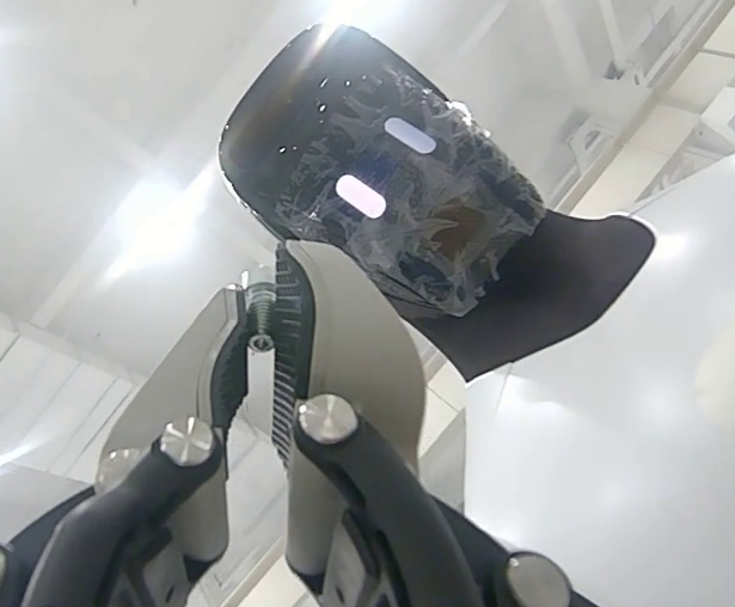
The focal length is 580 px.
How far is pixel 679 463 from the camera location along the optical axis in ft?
0.86

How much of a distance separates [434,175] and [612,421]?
174mm

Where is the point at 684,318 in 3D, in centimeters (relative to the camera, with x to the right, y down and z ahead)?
(13.9, 0.6, 28.6)

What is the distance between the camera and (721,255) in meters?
0.29

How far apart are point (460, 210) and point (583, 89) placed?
431.5cm

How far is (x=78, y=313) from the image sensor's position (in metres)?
2.86

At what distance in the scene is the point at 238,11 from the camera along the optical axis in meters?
2.56

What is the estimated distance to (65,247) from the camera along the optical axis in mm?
2633

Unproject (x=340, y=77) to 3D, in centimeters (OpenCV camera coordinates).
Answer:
(-1.4, -15.6, 39.4)

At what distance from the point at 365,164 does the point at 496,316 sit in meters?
0.13

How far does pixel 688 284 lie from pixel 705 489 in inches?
3.69

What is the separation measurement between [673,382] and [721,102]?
445.3cm

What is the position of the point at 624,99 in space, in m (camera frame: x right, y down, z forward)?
(1.770, -1.411, 4.314)

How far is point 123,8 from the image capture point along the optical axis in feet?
7.35

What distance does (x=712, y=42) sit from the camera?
4170 mm

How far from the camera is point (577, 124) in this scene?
4388 mm

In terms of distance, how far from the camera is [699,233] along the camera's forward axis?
1.037 ft

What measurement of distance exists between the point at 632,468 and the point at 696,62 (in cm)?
473.0
